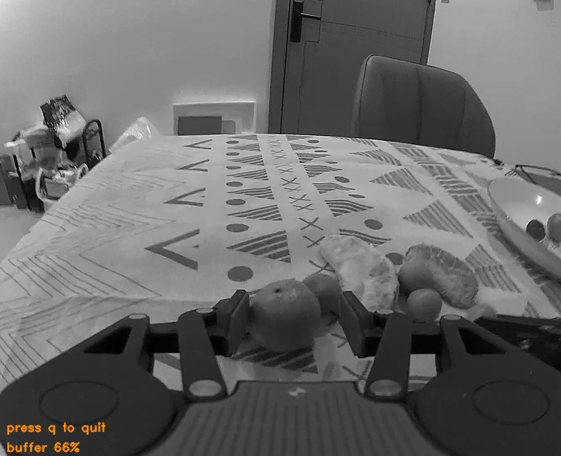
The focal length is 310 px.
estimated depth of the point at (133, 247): 22.9 cm
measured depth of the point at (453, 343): 7.3 cm
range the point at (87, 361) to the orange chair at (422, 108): 87.8 cm
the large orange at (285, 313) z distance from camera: 15.5 cm
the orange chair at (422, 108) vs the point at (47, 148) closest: The orange chair at (422, 108)
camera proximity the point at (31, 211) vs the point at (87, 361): The point at (87, 361)
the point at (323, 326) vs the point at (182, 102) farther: The point at (182, 102)
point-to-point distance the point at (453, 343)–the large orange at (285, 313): 9.4 cm
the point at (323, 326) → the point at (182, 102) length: 161.4 cm
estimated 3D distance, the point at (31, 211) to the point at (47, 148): 43.7 cm
